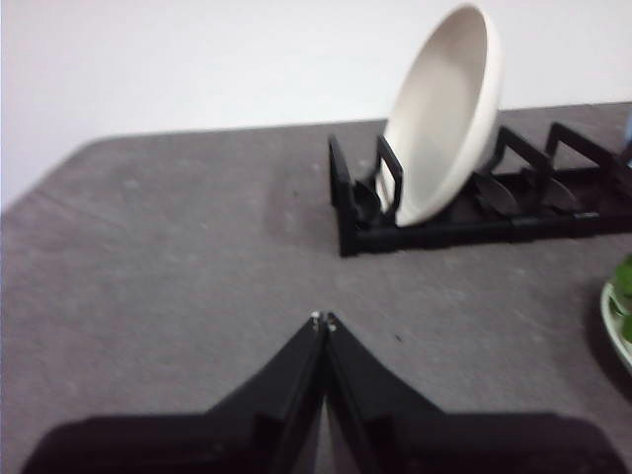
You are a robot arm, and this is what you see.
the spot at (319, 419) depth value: 12 cm
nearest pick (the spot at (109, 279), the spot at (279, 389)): the spot at (279, 389)
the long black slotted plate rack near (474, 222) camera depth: 42 cm
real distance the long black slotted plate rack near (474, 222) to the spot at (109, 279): 33 cm
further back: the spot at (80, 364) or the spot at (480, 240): the spot at (480, 240)
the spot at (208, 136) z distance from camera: 73 cm
